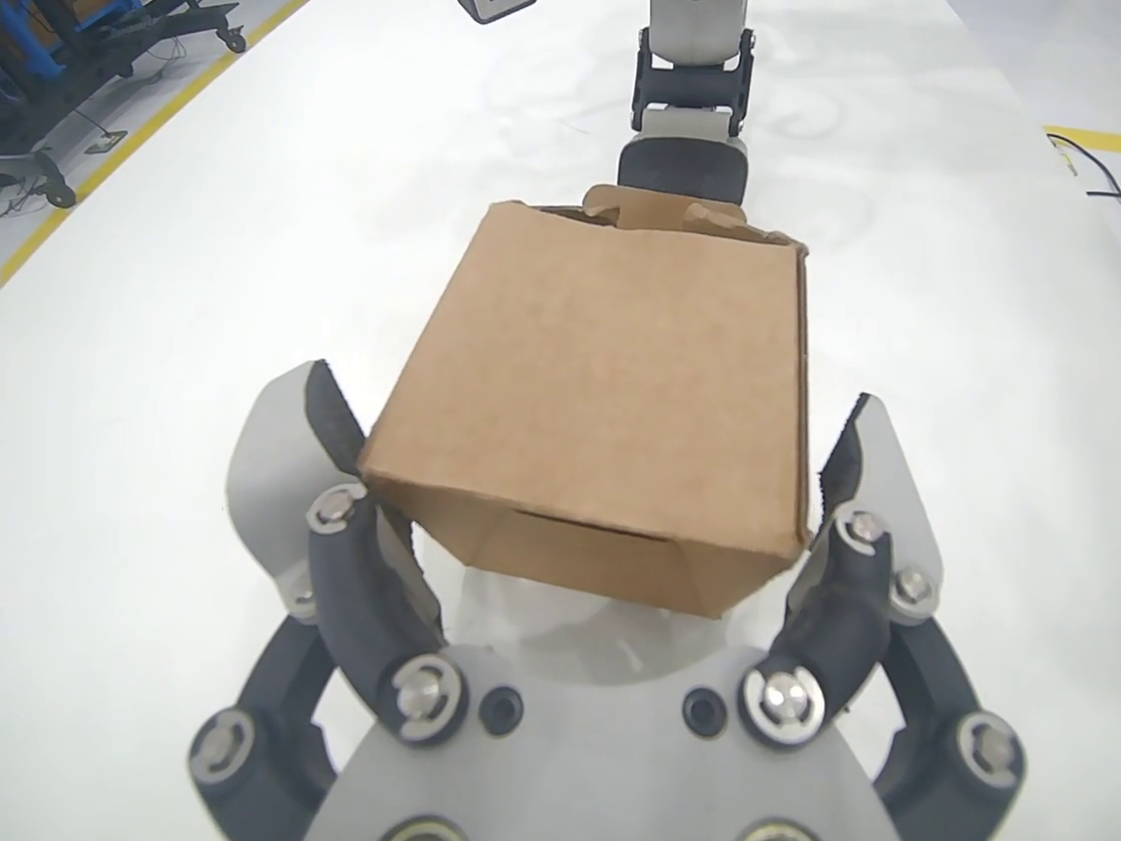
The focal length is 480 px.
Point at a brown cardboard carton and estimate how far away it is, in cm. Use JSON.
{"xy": [595, 412], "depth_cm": 9.0}
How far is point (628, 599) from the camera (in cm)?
13.9
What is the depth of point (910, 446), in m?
0.17
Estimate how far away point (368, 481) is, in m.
0.09
